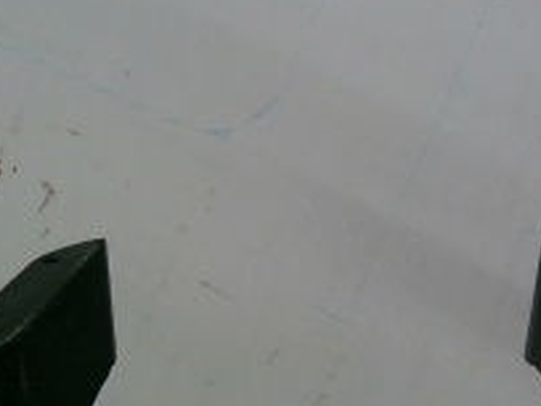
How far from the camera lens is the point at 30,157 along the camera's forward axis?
29.0 centimetres

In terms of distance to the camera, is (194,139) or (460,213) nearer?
(460,213)

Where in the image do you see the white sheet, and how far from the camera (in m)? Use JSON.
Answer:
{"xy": [303, 123], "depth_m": 0.270}

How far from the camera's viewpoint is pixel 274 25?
283 mm

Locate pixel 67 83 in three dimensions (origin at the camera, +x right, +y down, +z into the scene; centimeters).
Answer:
(-10.3, -6.0, 29.5)

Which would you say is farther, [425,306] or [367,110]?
[367,110]

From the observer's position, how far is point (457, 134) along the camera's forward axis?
256mm

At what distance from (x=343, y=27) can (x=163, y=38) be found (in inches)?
3.50

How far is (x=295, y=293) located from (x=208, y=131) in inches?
3.44

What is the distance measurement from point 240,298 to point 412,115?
11.3cm

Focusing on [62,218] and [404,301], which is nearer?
[404,301]

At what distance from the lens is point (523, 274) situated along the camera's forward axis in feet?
0.78

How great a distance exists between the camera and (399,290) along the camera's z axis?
24.6cm

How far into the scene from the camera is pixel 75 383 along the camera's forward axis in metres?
0.09

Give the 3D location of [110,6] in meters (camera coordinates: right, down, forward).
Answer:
(-0.082, -0.100, 0.300)

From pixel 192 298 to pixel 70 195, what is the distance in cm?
8.1

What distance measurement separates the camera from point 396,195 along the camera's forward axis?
0.26m

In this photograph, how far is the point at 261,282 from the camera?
0.843 feet
